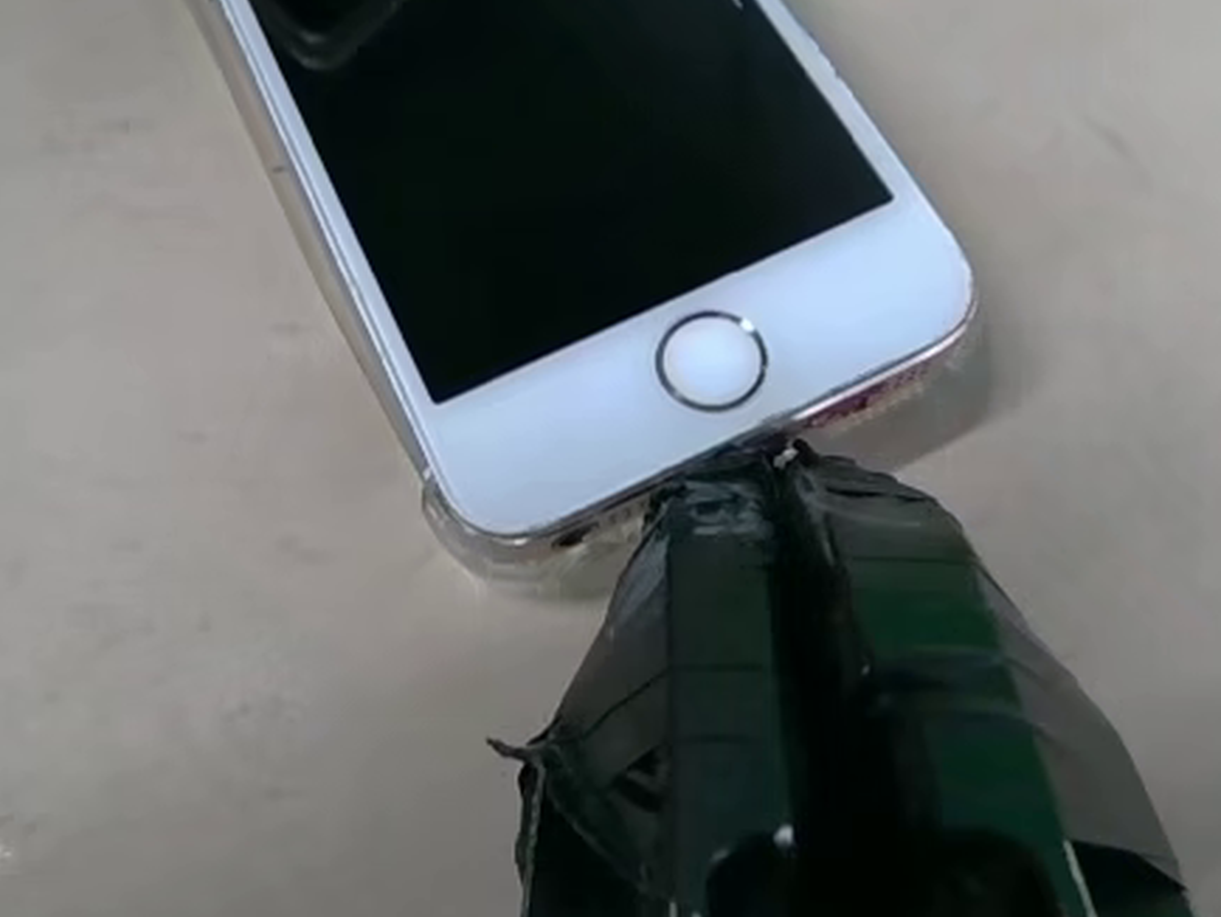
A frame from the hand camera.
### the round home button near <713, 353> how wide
0.4 in

